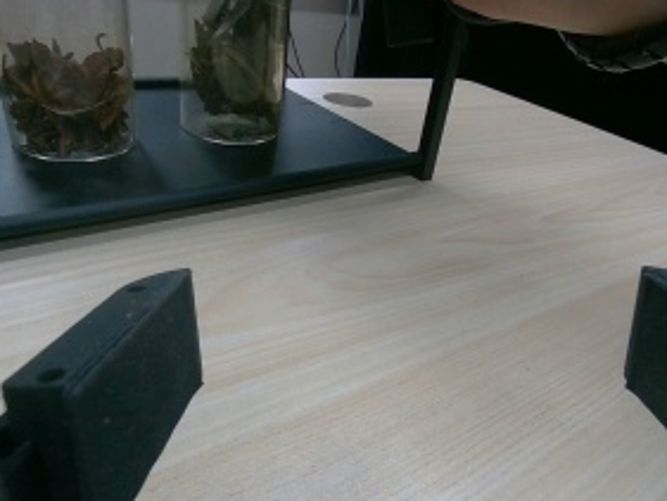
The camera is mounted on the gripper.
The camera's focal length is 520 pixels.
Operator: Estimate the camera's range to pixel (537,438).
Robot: 0.166 metres from the camera.
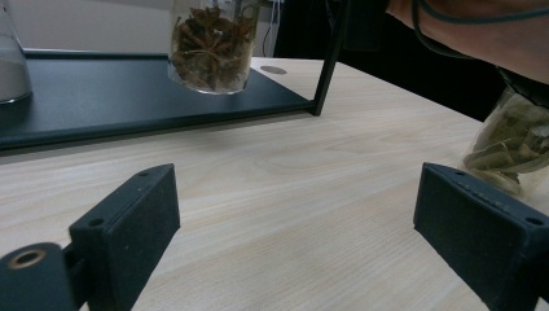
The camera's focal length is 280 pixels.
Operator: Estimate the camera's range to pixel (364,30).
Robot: 0.177 metres from the camera.
